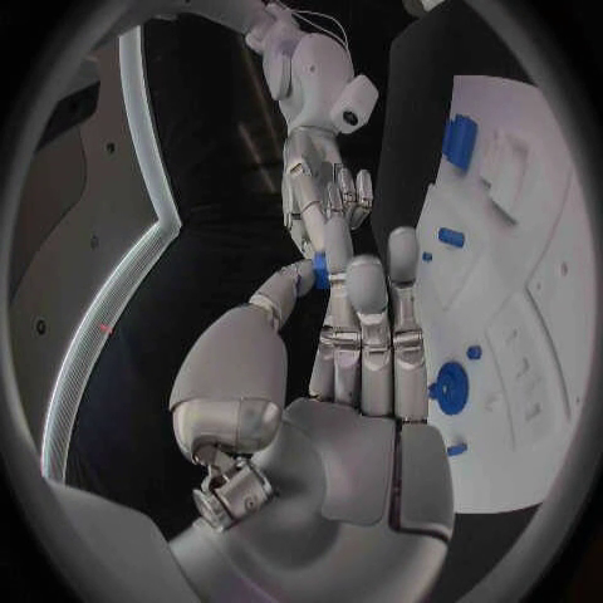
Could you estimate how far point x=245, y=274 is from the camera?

100.4 cm

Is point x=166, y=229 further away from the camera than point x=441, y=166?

Yes

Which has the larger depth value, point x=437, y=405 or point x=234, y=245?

Point x=234, y=245

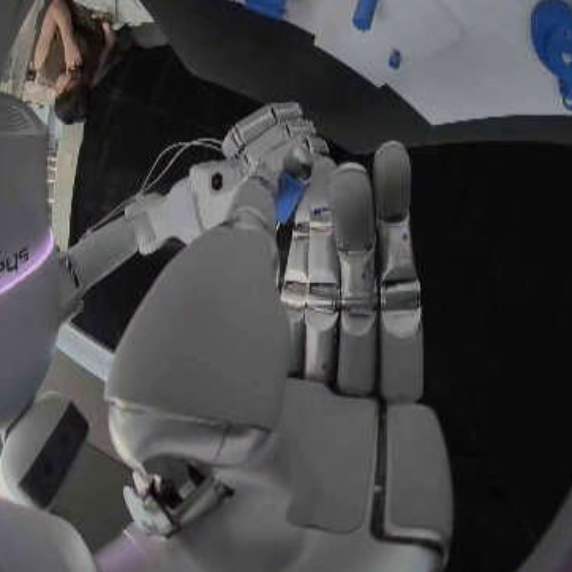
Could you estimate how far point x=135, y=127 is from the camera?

89.4 cm

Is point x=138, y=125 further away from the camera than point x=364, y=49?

Yes

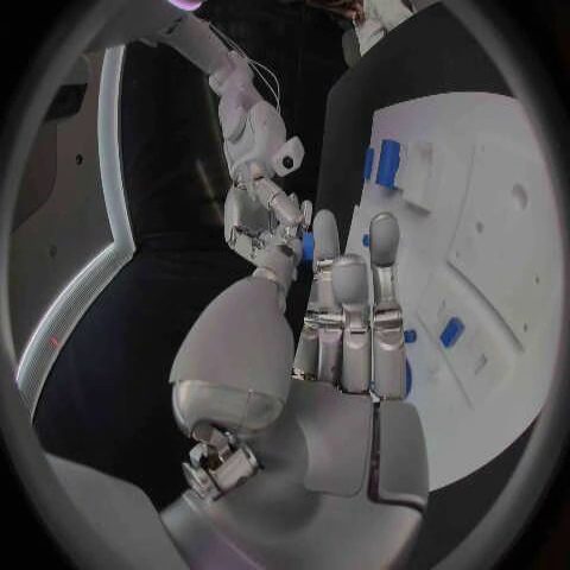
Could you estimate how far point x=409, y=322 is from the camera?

18.2 cm

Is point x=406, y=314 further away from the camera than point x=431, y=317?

Yes

